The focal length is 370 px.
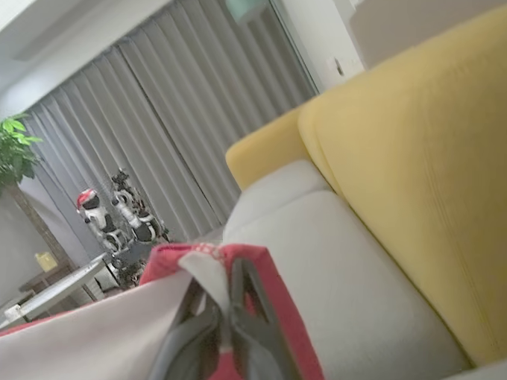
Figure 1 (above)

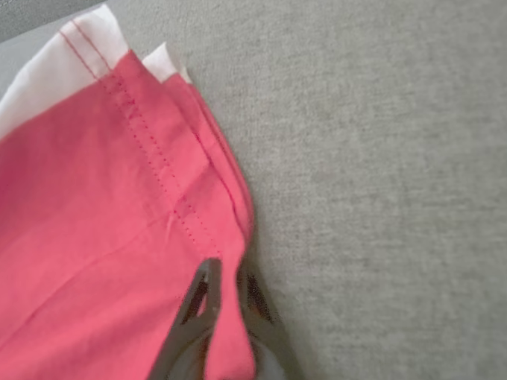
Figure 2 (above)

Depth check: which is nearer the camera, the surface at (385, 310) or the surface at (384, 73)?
The surface at (385, 310)
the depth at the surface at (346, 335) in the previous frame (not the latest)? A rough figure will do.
Roughly 0.6 m
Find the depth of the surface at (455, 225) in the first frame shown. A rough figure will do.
Roughly 0.4 m
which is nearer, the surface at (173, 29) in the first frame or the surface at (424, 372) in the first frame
The surface at (424, 372) in the first frame
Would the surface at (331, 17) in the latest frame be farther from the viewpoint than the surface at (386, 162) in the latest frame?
Yes
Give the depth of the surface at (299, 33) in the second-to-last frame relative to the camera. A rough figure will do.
Roughly 2.9 m
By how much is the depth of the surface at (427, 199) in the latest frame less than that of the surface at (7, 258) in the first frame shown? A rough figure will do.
2.9 m
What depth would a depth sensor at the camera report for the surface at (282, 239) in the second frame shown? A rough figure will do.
Roughly 0.1 m
